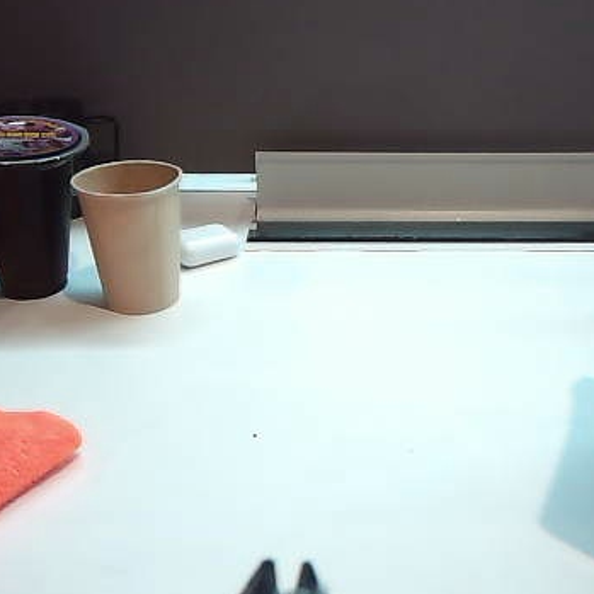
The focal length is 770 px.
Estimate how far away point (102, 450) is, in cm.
41.4
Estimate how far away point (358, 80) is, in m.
0.74
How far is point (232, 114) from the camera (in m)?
0.76
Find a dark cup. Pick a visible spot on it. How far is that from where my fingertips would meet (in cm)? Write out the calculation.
Where the fingertips would meet: pixel (284, 591), depth ≈ 9.5 cm
Dark cup: pixel (17, 176), depth ≈ 51.2 cm
Ahead = object depth − fingertip depth = 51.2 − 9.5 = 41.7 cm
Right of the fingertips ≈ -21.7 cm
Down from the fingertips ≈ -10.7 cm
Distance = √(ahead² + right² + down²) = √(41.7² + (-21.7)² + (-10.7)²) = 48.2 cm
